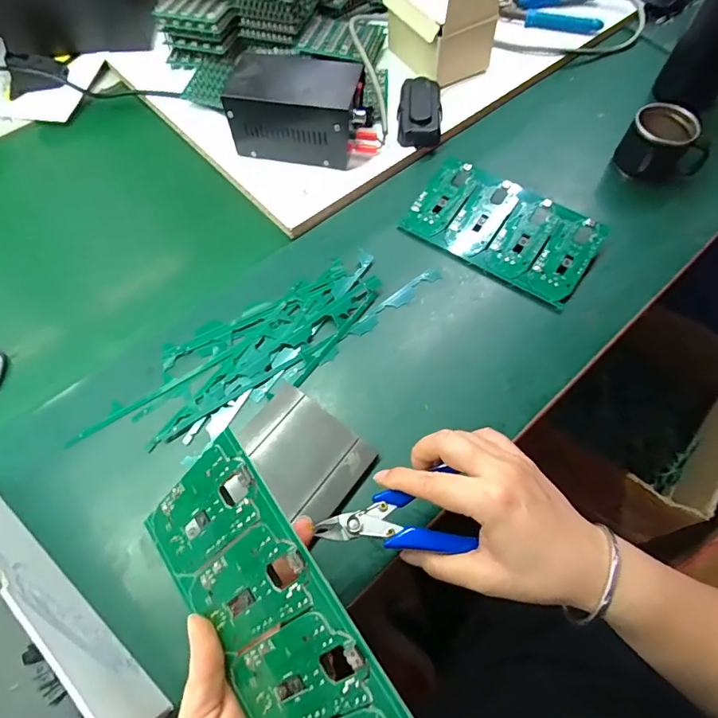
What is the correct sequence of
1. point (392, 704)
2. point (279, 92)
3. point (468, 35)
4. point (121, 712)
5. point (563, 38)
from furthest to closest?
point (563, 38), point (468, 35), point (279, 92), point (121, 712), point (392, 704)

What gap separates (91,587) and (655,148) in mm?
665

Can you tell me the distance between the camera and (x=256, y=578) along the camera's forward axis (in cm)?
23.8

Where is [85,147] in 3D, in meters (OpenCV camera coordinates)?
(-0.348, -0.269, 0.582)

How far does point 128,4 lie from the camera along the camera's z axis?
624 mm

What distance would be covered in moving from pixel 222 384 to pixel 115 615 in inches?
7.43

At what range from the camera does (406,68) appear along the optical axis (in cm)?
59.4

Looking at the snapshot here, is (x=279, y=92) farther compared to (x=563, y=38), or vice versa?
(x=563, y=38)

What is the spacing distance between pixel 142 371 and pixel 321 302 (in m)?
0.177

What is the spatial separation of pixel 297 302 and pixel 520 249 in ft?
0.762

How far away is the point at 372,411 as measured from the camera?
400 mm

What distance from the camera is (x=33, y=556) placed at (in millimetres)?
327

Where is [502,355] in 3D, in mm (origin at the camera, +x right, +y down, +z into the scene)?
(133, -3, 423)

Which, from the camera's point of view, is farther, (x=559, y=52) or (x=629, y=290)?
(x=559, y=52)

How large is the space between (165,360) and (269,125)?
279 millimetres

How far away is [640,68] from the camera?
0.612m

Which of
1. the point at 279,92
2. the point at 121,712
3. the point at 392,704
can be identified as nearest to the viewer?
the point at 392,704

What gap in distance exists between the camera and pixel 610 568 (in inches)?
10.22

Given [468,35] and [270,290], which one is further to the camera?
[468,35]

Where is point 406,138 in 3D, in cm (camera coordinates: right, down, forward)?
(5.5, -25.7, 53.2)

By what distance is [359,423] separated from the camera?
0.395 meters

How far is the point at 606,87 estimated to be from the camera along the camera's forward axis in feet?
1.969

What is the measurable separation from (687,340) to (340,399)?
0.744 meters
